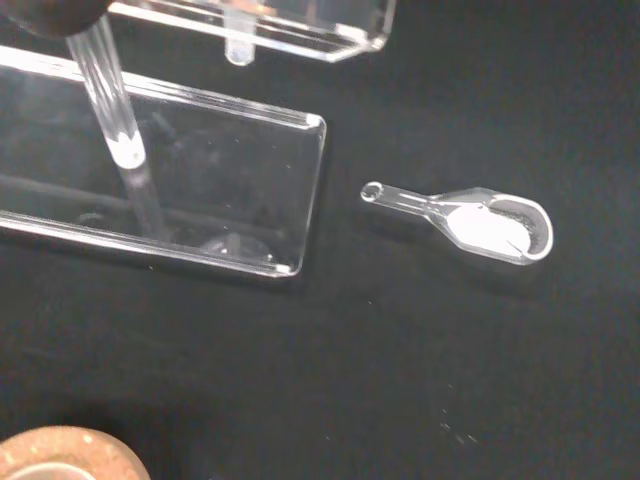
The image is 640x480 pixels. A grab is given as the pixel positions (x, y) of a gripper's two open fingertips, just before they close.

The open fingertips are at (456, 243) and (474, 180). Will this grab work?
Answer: Yes

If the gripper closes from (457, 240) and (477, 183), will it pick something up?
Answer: Yes

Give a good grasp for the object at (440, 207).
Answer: [[456, 255], [483, 172]]

